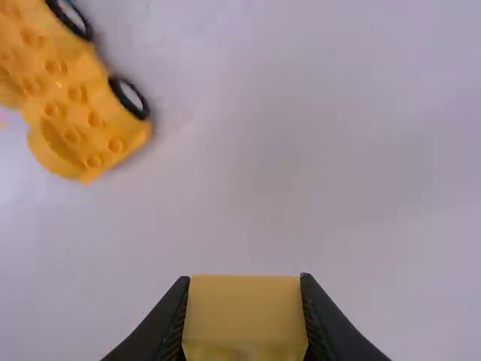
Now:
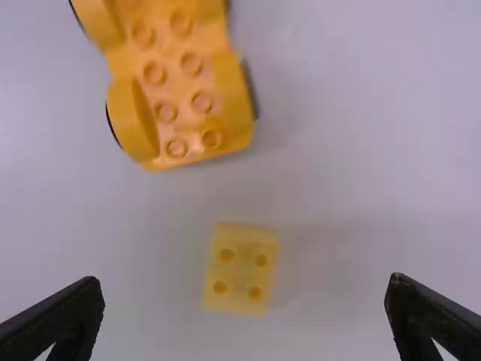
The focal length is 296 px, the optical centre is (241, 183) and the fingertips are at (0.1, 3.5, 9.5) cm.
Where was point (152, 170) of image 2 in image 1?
[88, 182]
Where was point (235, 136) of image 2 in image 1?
[131, 137]
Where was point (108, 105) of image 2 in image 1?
[31, 148]
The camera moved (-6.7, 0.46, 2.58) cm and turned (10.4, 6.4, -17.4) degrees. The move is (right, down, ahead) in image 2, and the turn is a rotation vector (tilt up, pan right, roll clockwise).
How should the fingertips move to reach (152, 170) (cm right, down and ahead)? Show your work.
In image 1: (88, 182)
Lens distortion: small
Without the rotation = (88, 182) rotated by (-10.4, -6.4, 17.4) degrees = (43, 183)
Disparity in x = 43 - 152 = -109 px
Pixels from centre = 43 - 241 = -198 px
Depth = (focal length * move right - pixels from centre * move ahead) / disparity = (296 * (-6.7) - (-198) * 2.58) / (-109) = (-1983.2 - (-510.84)) / (-109) = -1472.36 / (-109) = 13.5 cm
Right of the camera = (x - centre x) * depth / focal length = (152 - 241) * 13.5 / 296 = -4.1 cm
Down from the camera = (y - centre y) * depth / focal length = (170 - 183) * 13.5 / 296 = -0.6 cm
Offset = (right, down, depth) - fingertips = (-4.1, -0.6, 13.5) - (0.1, 3.5, 9.5) = (-4.2, -4.1, 4.0) cm
Is that point where the fingertips would close? no
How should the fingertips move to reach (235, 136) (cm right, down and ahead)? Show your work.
In image 1: (131, 137)
Lens distortion: small
Without the rotation = (131, 137) rotated by (-10.4, -6.4, 17.4) degrees = (106, 153)
Disparity in x = 106 - 235 = -129 px
Pixels from centre = 106 - 241 = -135 px
Depth = (focal length * move right - pixels from centre * move ahead) / disparity = (296 * (-6.7) - (-135) * 2.58) / (-129) = (-1983.2 - (-348.3)) / (-129) = -1634.9 / (-129) = 12.7 cm
Right of the camera = (x - centre x) * depth / focal length = (235 - 241) * 12.7 / 296 = -0.3 cm
Down from the camera = (y - centre y) * depth / focal length = (136 - 183) * 12.7 / 296 = -2.0 cm
Offset = (right, down, depth) - fingertips = (-0.3, -2.0, 12.7) - (0.1, 3.5, 9.5) = (-0.4, -5.5, 3.2) cm
Is that point where the fingertips would close? no
